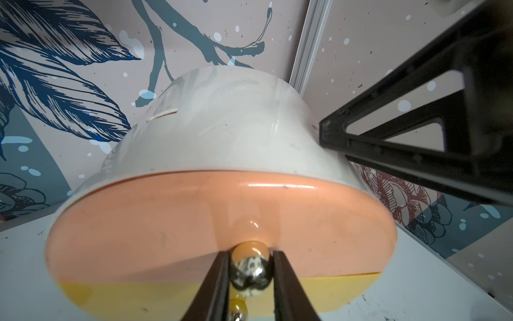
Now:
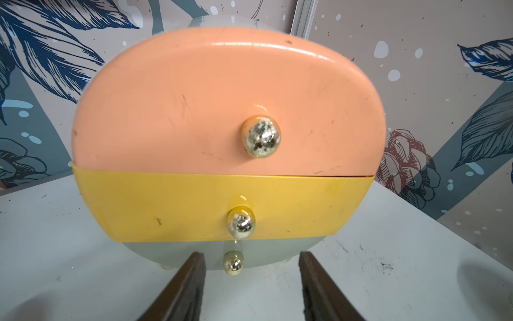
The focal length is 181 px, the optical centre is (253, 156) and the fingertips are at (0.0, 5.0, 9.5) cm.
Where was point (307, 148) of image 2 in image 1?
[306, 259]
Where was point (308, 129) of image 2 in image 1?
[306, 248]
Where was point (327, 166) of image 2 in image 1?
[328, 270]
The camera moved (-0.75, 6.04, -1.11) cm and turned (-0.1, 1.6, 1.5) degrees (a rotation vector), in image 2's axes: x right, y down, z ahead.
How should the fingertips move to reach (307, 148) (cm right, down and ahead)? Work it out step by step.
Match in image 1: (306, 259)
Lens distortion: small
Corrected for the turn = (306, 259) rotated by (0.1, -1.6, -1.5) degrees = (303, 256)
Disparity in y = 256 - 148 = 108 px
Pixels from centre = 256 - 156 = 100 px
Depth = (focal length * move down - pixels from centre * move ahead) / disparity = (181 * 6.04 - 100 * (-1.11)) / 108 = (1093.24 - (-111)) / 108 = 1204.24 / 108 = 11.2 cm
Right of the camera = (x - centre x) * depth / focal length = (307 - 253) * 11.2 / 181 = 3.3 cm
Down from the camera = (y - centre y) * depth / focal length = (148 - 156) * 11.2 / 181 = -0.5 cm
Offset = (right, down, depth) - fingertips = (3.3, -0.5, 11.2) - (0.0, 5.0, 9.5) = (3.3, -5.5, 1.7) cm
Would closing now pinch that exact spot? no
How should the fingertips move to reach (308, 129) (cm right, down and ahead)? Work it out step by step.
Match in image 1: (306, 248)
Lens distortion: small
Corrected for the turn = (306, 248) rotated by (0.1, -1.6, -1.5) degrees = (303, 246)
Disparity in y = 246 - 129 = 117 px
Pixels from centre = 246 - 156 = 90 px
Depth = (focal length * move down - pixels from centre * move ahead) / disparity = (181 * 6.04 - 90 * (-1.11)) / 117 = (1093.24 - (-99.9)) / 117 = 1193.14 / 117 = 10.2 cm
Right of the camera = (x - centre x) * depth / focal length = (308 - 253) * 10.2 / 181 = 3.1 cm
Down from the camera = (y - centre y) * depth / focal length = (129 - 156) * 10.2 / 181 = -1.5 cm
Offset = (right, down, depth) - fingertips = (3.1, -1.5, 10.2) - (0.0, 5.0, 9.5) = (3.1, -6.5, 0.7) cm
Would closing now pinch that exact spot? no
